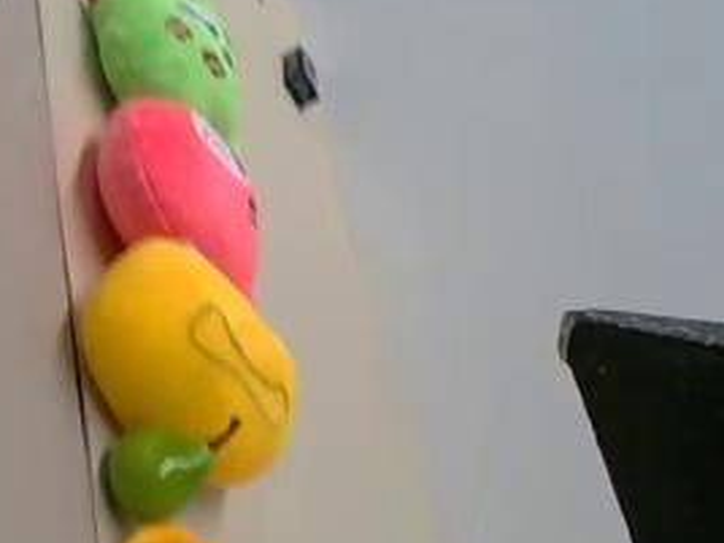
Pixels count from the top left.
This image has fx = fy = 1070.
[request] Which of pixel (14, 98) or pixel (649, 436) is the shorter distance from the camera?
[reply] pixel (649, 436)
[request] closer to camera: pixel (114, 49) or pixel (22, 368)?
[reply] pixel (22, 368)
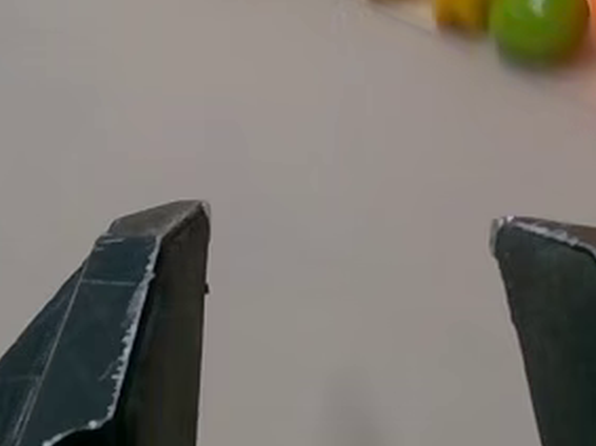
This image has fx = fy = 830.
[request] Which of pixel (590, 99) or pixel (544, 365) is the shorter distance from the camera?
[reply] pixel (544, 365)
[request] closer to camera: pixel (121, 285) or pixel (506, 49)?
[reply] pixel (121, 285)
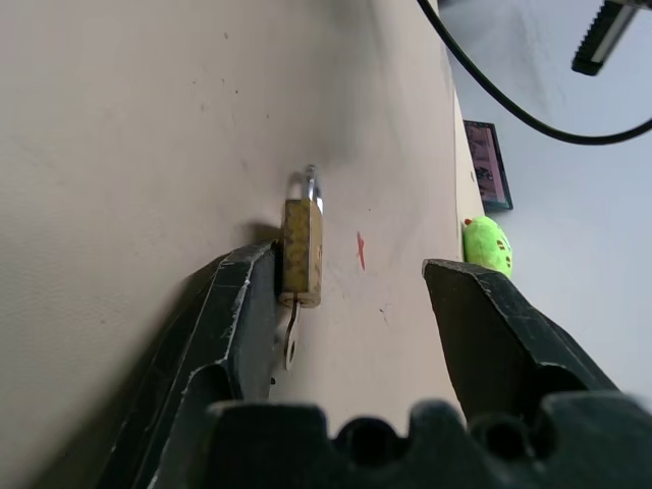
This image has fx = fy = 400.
[request] Which of pixel (361, 155) or pixel (290, 239) is the shorter distance from the camera?
[reply] pixel (290, 239)
[request] closer to camera: pixel (162, 374) or pixel (240, 63)?
[reply] pixel (162, 374)
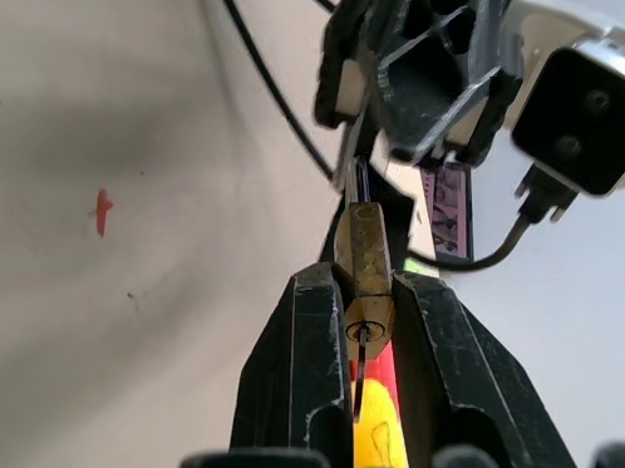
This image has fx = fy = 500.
[request] Which of pixel (65, 127) or pixel (373, 333) is the shorter distance from the camera?
[reply] pixel (373, 333)
[request] closer to camera: pixel (175, 361) or pixel (357, 137)?
[reply] pixel (357, 137)
